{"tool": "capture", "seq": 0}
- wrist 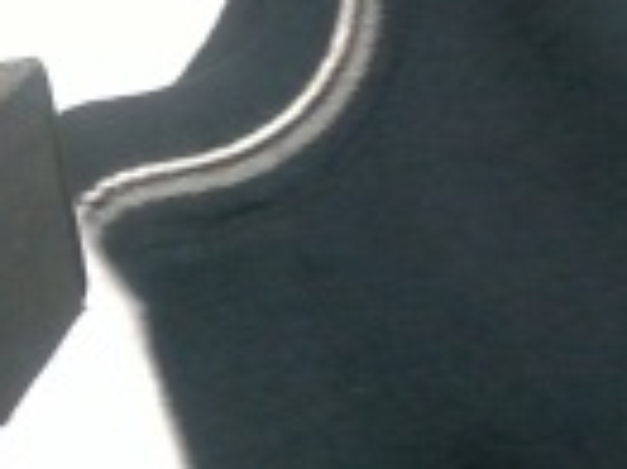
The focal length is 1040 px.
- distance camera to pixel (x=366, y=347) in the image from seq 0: 0.15 m
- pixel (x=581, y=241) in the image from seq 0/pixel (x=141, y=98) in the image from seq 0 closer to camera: pixel (x=581, y=241) in the image from seq 0
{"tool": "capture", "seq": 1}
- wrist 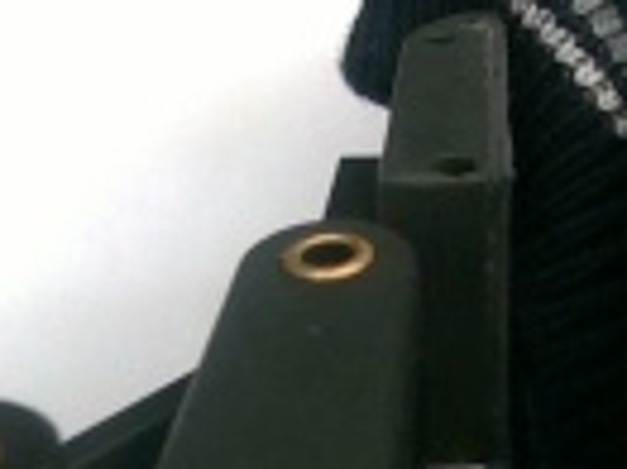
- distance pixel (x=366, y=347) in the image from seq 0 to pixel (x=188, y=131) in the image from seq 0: 0.05 m
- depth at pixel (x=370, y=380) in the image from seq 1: 0.07 m
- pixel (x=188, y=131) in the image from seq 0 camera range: 0.18 m
